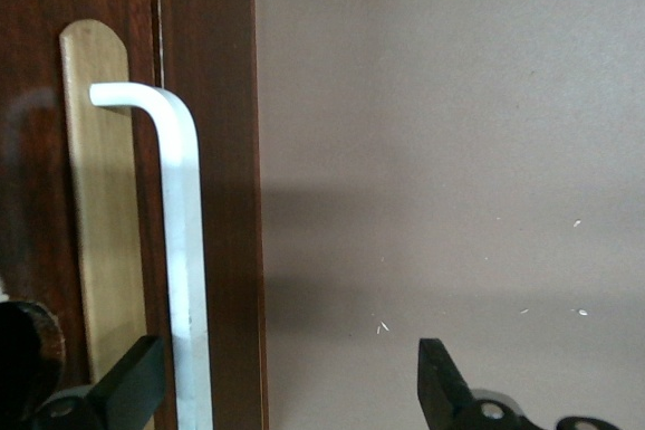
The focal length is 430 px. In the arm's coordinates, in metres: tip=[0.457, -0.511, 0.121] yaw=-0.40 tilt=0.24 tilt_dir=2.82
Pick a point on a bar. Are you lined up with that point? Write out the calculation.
Bar: pixel (181, 259)
Going straight down, the gripper lands at: (350, 269)
Gap right in the image ≈ -0.027 m
Gap up in the image ≈ 0.046 m
Image right, in the arm's axes = (cos(yaw), sin(yaw)) = (cos(-0.40), sin(-0.40)) = (0.921, -0.389)
Image up, in the arm's axes = (-sin(yaw), cos(yaw)) = (0.389, 0.921)
Move = gap right · image right + gap up · image up = -0.027 · (0.921, -0.389) + 0.046 · (0.389, 0.921) = (-0.007, 0.053) m
Target = tip + move = (0.457, -0.511) + (-0.007, 0.053) = (0.450, -0.458) m
Distance to move = √((-0.007)² + 0.053²) = 0.053 m
Lined up (within 0.02 m)? 0.053 ≥ 0.02, so no
